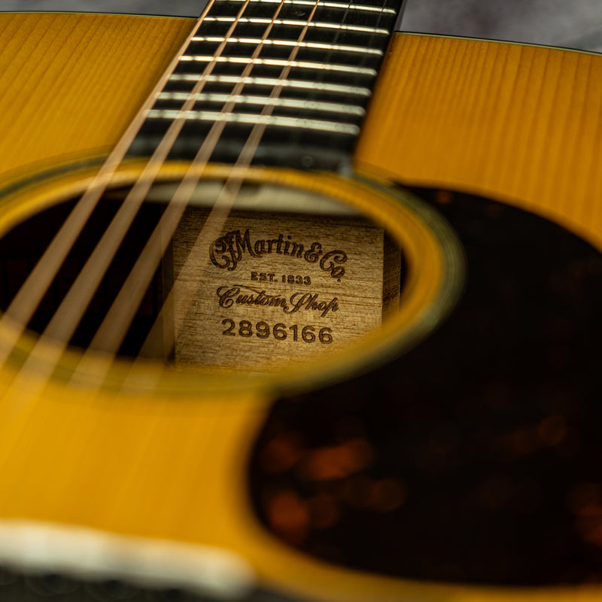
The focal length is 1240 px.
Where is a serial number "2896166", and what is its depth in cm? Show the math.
Location: (278, 331)
Edge pixels: (221, 322), (332, 335)
Size in the image = sqrt((332 - 221)^2 + (335 - 322)^2) = 112 px
Actual size: about 3.2 cm
Distance = focal length * actual size / size in the image = 1240 * 3.2 / 112 = 35.4 cm
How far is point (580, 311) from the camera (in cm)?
26.7
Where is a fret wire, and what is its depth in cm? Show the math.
Location: (255, 120)
Edge pixels: (148, 112), (359, 129)
Size in the image = sqrt((359 - 148)^2 + (129 - 112)^2) = 212 px
Actual size: about 5.6 cm
Distance = focal length * actual size / size in the image = 1240 * 5.6 / 212 = 32.8 cm
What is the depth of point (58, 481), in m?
0.23
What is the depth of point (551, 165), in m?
0.31
